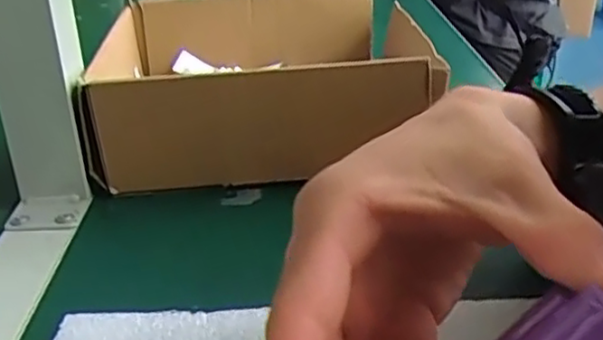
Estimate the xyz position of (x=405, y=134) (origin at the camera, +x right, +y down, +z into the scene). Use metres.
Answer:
(0.031, -0.011, 0.206)

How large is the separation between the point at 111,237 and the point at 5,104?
3.73 inches

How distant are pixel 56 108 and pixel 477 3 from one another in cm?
113.0

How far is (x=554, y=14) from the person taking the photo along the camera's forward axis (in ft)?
4.66

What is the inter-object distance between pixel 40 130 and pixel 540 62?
1.22 meters

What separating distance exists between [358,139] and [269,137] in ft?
0.18

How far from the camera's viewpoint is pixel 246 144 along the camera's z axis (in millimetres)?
405

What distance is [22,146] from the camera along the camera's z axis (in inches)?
15.75

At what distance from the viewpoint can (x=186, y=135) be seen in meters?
0.40

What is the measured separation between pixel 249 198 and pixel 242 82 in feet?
0.23

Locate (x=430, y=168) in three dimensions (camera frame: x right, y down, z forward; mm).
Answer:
(36, 0, 193)

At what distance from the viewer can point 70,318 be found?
29.2cm

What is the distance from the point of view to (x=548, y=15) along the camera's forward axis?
1.40m

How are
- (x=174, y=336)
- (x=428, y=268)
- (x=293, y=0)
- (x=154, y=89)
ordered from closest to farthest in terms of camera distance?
(x=428, y=268)
(x=174, y=336)
(x=154, y=89)
(x=293, y=0)

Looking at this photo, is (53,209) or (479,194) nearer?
(479,194)

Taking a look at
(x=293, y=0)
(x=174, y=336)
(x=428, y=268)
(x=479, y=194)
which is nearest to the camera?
(x=479, y=194)

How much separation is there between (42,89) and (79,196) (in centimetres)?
6.5

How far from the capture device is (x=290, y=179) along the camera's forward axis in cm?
42.0

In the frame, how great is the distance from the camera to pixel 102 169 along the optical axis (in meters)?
0.41

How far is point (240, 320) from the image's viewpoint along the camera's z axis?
0.959 ft

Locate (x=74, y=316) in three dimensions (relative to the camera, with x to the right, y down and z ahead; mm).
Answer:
(-96, 62, 292)

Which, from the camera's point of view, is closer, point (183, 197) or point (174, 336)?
point (174, 336)

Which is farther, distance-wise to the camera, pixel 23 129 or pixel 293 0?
pixel 293 0
